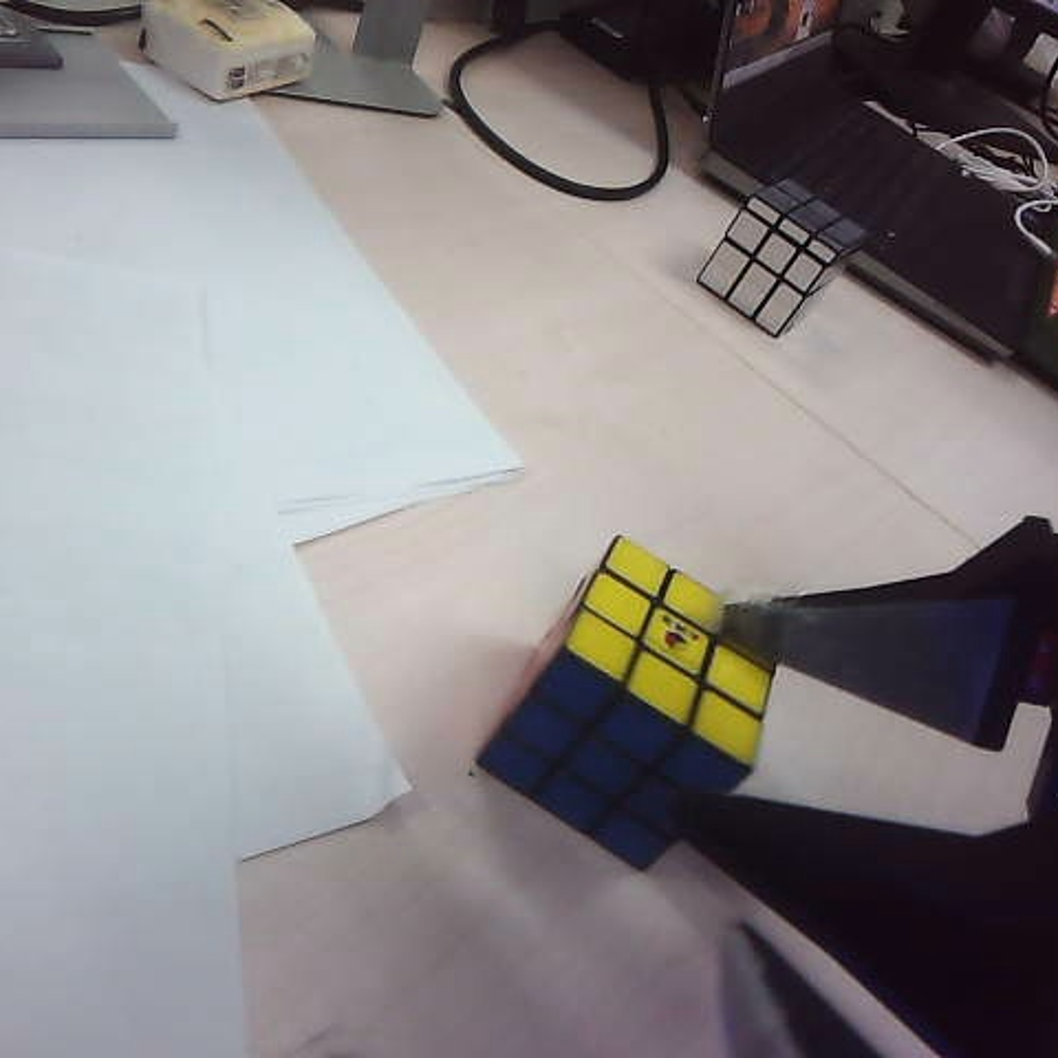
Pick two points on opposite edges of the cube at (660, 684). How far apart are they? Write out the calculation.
Real span ≈ 7.7 cm
Edges: (571, 823), (717, 597)
Apparent span = √((717 − 571)² + (823 − 597)²) = 269 px
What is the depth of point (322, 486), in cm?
34.7
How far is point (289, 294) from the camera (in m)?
0.418
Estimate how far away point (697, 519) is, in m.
0.419
